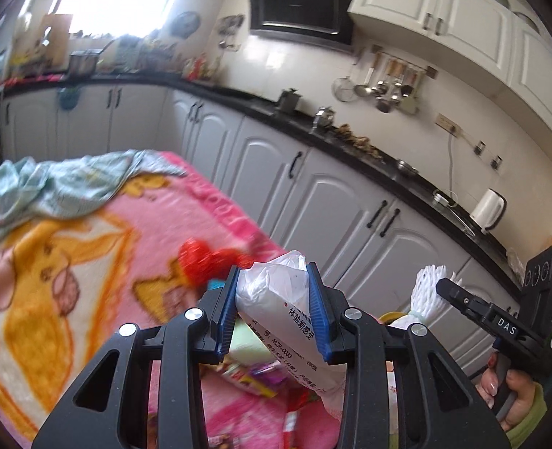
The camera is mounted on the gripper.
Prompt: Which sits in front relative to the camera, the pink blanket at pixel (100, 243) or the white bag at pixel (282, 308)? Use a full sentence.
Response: Measured from the camera, the closer of the pink blanket at pixel (100, 243) and the white bag at pixel (282, 308) is the white bag.

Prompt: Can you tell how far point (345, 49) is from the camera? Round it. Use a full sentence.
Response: Seen from the camera, point (345, 49) lies at a depth of 104 centimeters.

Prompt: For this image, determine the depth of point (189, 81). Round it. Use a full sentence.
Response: The camera is separated from point (189, 81) by 132 centimeters.

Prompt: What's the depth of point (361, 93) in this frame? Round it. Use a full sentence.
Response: Point (361, 93) is at a depth of 113 centimeters.

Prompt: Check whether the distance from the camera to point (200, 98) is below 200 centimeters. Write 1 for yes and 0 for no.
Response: 1

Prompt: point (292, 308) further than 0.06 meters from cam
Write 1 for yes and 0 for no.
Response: 1

